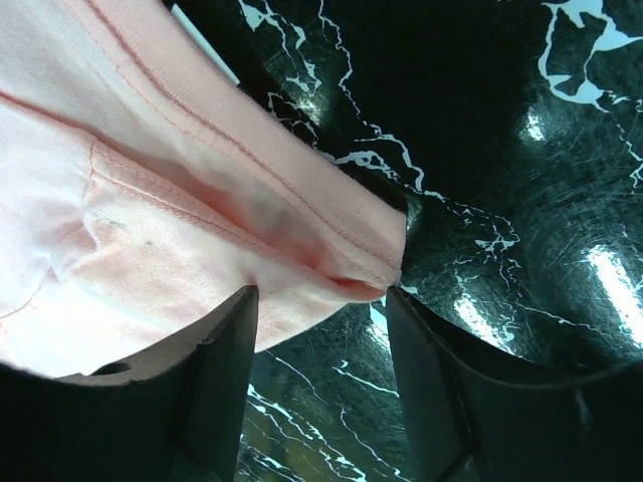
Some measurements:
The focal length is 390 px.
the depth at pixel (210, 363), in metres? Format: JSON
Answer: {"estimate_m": 0.089}
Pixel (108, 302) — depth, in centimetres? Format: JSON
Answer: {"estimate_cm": 17.7}
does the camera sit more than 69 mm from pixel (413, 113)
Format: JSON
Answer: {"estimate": true}
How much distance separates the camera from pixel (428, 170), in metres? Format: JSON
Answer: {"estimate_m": 0.121}
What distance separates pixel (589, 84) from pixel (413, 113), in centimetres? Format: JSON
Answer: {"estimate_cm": 4.3}
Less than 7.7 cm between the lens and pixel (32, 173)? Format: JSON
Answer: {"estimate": false}
